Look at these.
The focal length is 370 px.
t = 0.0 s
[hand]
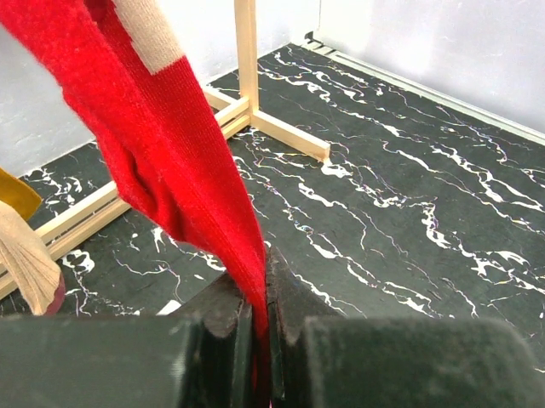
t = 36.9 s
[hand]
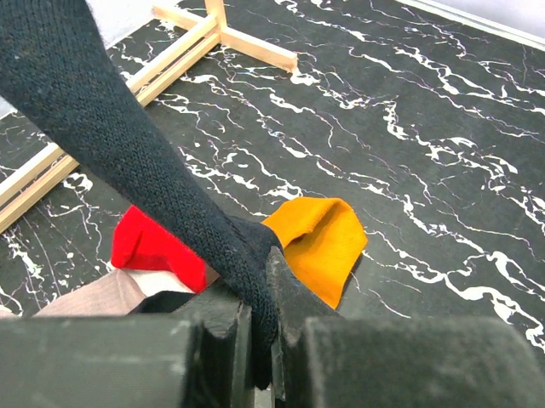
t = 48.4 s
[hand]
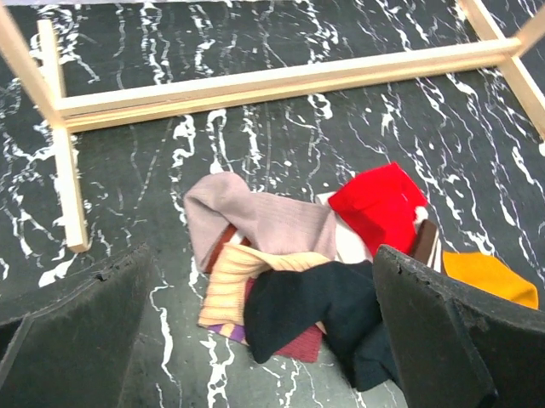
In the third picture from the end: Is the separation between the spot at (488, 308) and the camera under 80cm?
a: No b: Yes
b
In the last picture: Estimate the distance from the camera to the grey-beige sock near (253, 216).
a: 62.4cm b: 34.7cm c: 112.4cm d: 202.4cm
b
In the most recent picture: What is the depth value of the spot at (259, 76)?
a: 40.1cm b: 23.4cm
a
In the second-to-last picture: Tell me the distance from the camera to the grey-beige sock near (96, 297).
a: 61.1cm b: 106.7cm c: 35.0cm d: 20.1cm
c
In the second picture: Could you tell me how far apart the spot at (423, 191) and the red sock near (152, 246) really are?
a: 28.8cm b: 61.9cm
a
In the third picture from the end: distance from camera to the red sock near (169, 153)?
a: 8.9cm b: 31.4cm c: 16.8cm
a
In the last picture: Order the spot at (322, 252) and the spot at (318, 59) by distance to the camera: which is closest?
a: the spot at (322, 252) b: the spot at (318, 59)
a
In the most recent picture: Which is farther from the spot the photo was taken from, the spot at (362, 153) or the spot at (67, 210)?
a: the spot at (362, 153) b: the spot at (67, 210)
a
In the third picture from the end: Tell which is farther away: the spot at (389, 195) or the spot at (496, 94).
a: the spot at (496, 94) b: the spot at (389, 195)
a
